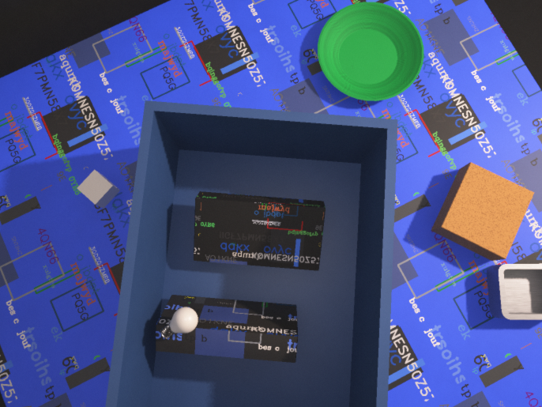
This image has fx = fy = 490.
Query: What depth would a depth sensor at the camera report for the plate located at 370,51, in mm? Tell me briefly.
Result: Depth: 770 millimetres.
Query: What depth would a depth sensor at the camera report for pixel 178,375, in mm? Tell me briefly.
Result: Depth: 689 millimetres.
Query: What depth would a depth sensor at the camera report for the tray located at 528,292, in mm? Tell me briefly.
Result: Depth: 710 millimetres.
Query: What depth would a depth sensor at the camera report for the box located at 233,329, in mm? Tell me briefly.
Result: Depth: 612 millimetres.
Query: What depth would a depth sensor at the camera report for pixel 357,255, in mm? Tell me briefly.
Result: Depth: 710 millimetres.
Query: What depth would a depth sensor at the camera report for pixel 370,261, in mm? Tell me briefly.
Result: Depth: 612 millimetres.
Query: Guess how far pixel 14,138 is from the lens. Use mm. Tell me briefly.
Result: Roughly 748 millimetres from the viewpoint.
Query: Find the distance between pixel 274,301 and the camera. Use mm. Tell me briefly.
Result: I'd estimate 706 millimetres.
